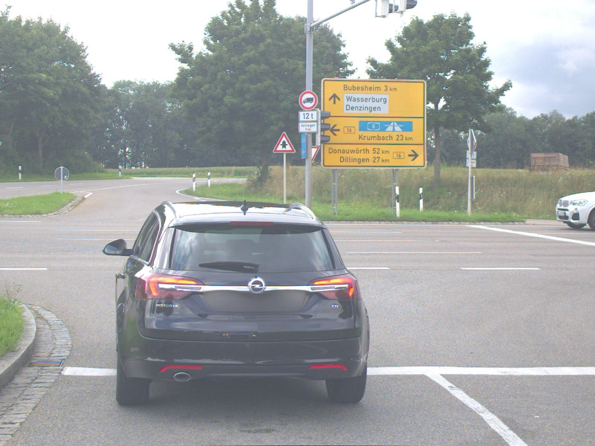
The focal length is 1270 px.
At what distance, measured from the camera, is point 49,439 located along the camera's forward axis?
7948 millimetres

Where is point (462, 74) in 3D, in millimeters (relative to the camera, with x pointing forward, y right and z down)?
(56212, 7290, -6513)

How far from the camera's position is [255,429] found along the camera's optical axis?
835 centimetres

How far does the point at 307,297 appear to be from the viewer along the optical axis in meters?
8.45

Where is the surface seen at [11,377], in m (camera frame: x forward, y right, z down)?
(9.74, -2.18, 1.17)

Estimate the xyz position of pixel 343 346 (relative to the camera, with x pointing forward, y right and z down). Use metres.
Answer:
(8.47, 0.30, 0.81)

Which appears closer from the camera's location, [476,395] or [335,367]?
[335,367]

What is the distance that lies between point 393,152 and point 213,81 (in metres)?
30.6

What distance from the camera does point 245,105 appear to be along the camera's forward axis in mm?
67974

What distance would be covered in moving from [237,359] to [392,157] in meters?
32.6

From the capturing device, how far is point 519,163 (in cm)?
5785

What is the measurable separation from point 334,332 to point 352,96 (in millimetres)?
32190

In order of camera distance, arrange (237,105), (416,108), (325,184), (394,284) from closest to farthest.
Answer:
(394,284) → (416,108) → (325,184) → (237,105)

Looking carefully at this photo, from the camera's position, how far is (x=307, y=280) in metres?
8.48

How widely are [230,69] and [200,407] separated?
61269 mm

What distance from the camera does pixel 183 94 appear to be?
70699 mm

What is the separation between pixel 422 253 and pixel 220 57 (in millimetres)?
44250

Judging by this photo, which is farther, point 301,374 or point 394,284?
point 394,284

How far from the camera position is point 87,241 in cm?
2792

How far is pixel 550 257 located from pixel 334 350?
18.6m

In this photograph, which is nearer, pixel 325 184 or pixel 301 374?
pixel 301 374

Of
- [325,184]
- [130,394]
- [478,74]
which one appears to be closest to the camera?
[130,394]

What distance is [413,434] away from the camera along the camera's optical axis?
843 cm
